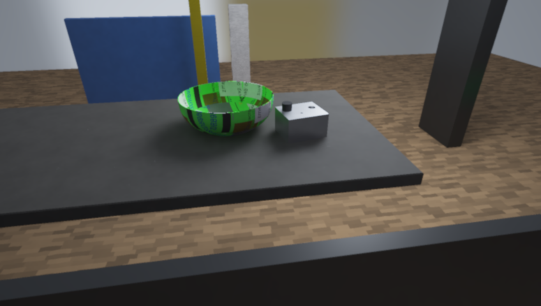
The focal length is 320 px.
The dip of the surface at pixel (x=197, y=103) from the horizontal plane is 60 deg.
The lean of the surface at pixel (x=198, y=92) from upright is 7 deg.
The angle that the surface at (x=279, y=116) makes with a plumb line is 1 deg.
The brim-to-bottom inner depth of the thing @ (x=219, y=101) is 3.1 in.
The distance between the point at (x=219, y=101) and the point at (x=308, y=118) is 12.0 in.
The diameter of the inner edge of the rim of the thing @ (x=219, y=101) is 9.3 in.
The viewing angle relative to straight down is 61 deg.
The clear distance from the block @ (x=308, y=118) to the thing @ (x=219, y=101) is 0.3 in.
